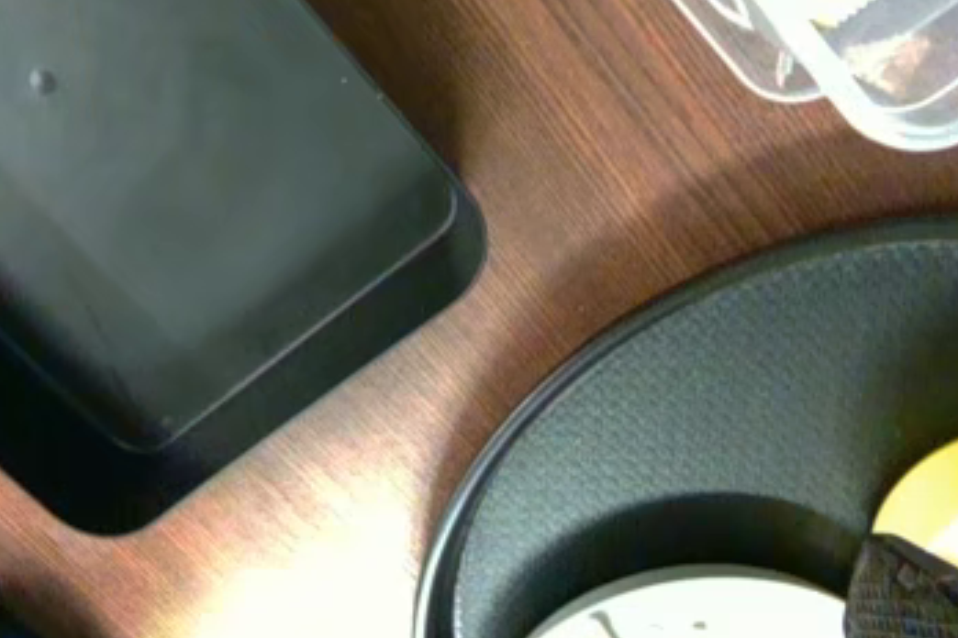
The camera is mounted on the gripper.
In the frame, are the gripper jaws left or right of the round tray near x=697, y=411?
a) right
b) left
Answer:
b
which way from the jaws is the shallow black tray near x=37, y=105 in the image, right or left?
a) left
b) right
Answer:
a
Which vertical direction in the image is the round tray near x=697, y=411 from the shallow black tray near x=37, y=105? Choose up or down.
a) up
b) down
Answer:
b
